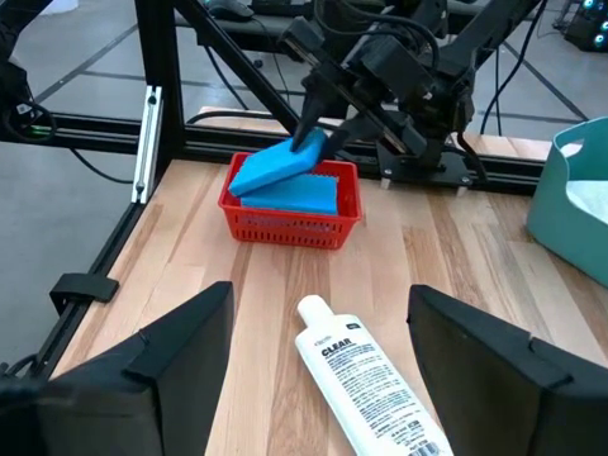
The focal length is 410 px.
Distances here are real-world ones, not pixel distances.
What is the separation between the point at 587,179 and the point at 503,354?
23.99 inches

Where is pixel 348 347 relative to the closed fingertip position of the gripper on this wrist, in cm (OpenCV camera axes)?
(3.2, 8.0, 23.4)

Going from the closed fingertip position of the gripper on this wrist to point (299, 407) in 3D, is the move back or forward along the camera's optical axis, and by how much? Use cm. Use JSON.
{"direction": "forward", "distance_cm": 22.5}

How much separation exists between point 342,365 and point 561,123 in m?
3.282

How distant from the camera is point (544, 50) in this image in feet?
14.084

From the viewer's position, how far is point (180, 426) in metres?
0.068

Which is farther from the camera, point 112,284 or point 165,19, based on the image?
point 165,19

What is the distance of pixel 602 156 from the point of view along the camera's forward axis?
554 mm

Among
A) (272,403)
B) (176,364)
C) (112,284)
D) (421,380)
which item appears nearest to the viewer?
(176,364)

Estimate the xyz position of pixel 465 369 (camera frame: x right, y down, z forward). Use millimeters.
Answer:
(30, 27, 79)

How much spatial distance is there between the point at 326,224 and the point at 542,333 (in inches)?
9.50

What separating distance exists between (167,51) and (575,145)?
1.711 feet

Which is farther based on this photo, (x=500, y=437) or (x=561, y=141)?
(x=561, y=141)

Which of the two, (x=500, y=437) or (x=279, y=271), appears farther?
(x=279, y=271)

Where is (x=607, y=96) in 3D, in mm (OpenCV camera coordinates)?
(2420, -1047, 3406)

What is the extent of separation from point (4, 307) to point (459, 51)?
5.123 feet

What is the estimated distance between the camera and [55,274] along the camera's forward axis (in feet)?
4.872

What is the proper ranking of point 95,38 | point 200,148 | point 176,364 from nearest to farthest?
point 176,364 → point 200,148 → point 95,38

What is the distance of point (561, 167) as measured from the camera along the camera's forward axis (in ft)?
1.527

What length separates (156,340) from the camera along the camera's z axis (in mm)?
71

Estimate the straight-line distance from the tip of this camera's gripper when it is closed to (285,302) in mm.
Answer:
313

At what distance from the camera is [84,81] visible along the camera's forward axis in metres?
2.774

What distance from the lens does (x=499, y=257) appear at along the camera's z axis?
0.499 meters

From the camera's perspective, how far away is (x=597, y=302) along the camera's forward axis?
0.458 meters

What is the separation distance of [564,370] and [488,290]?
0.426 m

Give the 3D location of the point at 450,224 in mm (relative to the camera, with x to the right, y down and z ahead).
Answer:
(187, -4, 540)

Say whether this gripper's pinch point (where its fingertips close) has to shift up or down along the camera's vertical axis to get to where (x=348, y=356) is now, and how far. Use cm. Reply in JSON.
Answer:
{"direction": "down", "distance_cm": 8.6}
